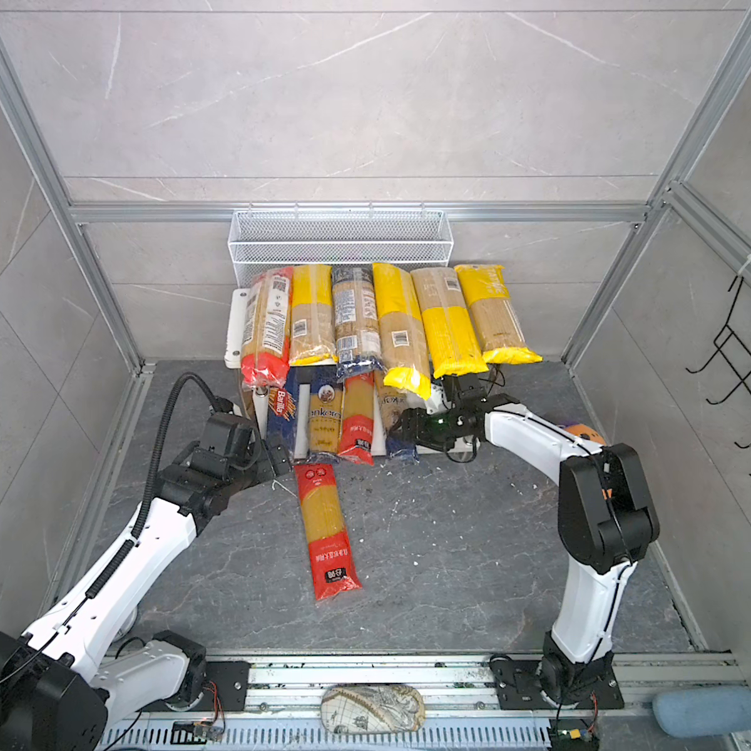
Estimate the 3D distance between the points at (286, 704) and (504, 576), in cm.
45.2
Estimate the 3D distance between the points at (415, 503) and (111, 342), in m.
0.852
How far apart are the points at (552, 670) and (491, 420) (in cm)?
36.9
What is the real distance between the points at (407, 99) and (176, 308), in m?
0.682
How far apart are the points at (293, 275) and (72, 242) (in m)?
0.495
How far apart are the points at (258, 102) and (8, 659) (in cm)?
85.7
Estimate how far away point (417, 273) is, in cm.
86.6
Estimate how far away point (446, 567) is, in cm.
87.6
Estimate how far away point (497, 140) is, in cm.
84.4
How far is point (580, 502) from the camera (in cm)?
52.1
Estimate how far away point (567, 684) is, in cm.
65.5
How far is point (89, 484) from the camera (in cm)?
105.5
